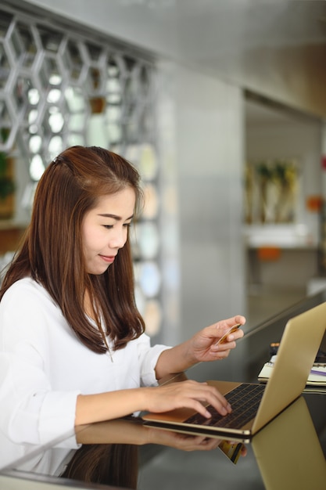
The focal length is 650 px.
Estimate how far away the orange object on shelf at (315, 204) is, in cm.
1018.0
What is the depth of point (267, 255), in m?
10.66
